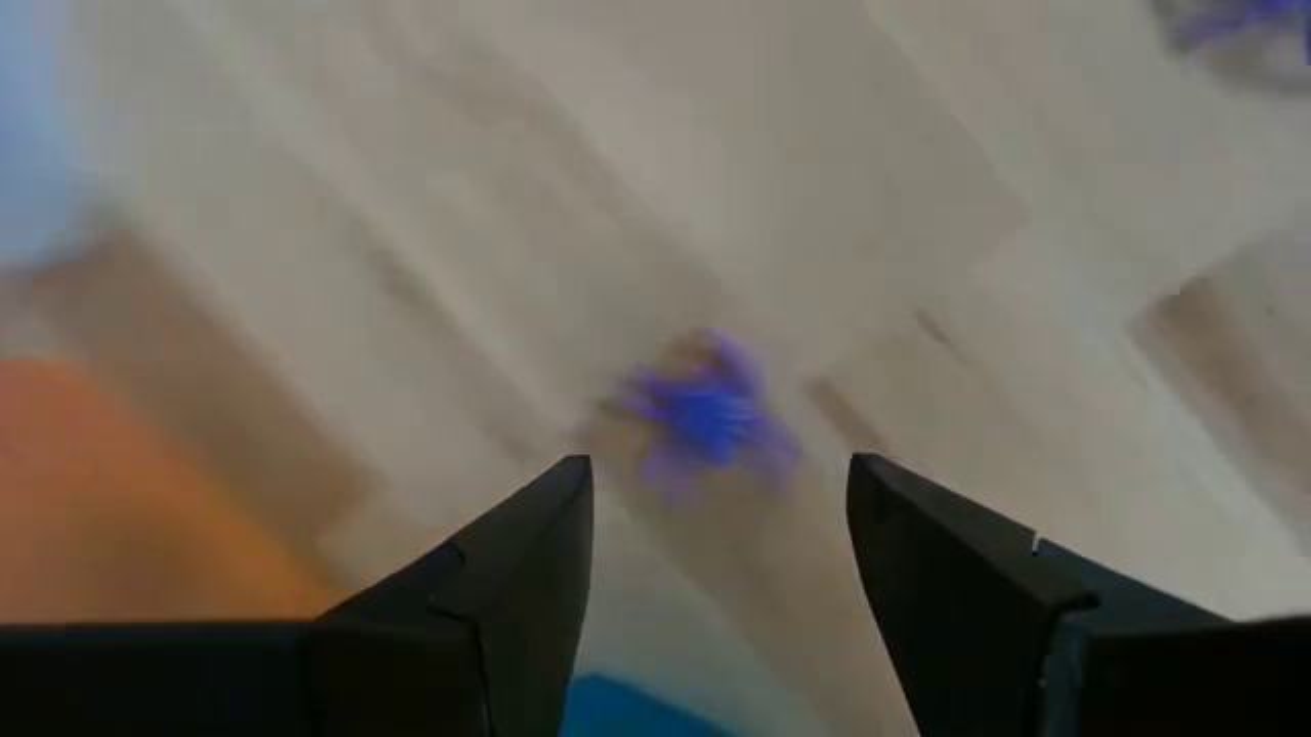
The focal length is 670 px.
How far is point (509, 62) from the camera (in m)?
0.12
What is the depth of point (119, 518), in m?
0.18
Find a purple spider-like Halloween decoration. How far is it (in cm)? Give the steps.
Pixel: (703, 406)
Endpoints: (648, 457), (761, 402)
Size in pixels = √((761 − 648)² + (457 − 402)²) = 126 px
Actual size ≈ 2.6 cm
Depth = focal length × actual size / size in pixels = 670 × 2.6 / 126 = 13.8 cm
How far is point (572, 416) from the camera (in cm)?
13.8
